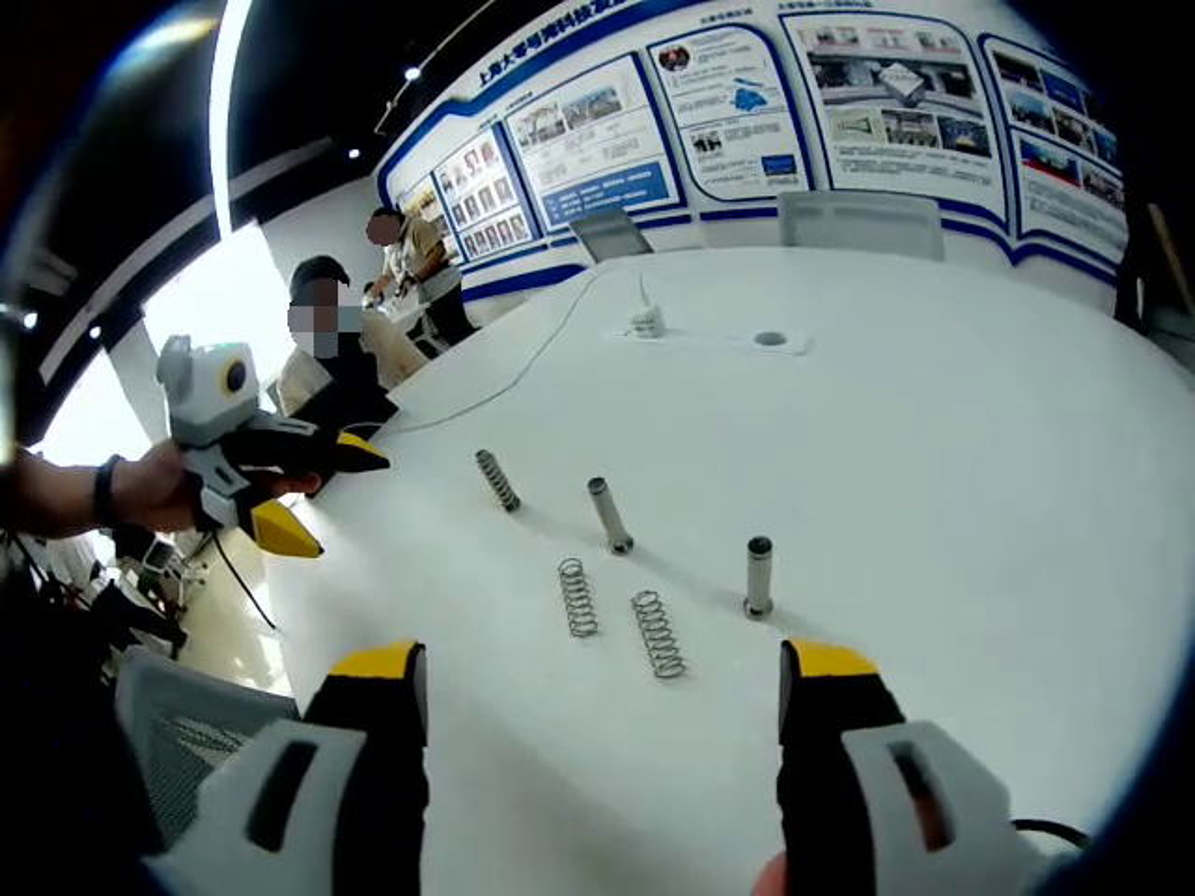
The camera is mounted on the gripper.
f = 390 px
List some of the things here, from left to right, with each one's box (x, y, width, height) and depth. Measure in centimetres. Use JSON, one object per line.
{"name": "blue white display board", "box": [433, 129, 103, 132], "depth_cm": 269.0}
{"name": "metal spring", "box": [474, 450, 47, 61], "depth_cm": 29.2}
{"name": "blue white display board", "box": [506, 56, 176, 174], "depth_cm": 186.2}
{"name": "metal spring", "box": [558, 558, 41, 80], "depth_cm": 24.9}
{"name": "gray mesh chair", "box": [569, 207, 85, 56], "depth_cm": 184.1}
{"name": "metal cylindrical pin", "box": [588, 478, 47, 76], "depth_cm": 24.9}
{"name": "metal spring", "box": [631, 590, 54, 89], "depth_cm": 18.6}
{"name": "white plug", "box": [631, 274, 36, 64], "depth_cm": 49.6}
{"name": "metal cylindrical pin", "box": [743, 536, 30, 84], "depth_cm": 18.3}
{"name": "gray mesh chair", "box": [779, 190, 166, 71], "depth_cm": 73.9}

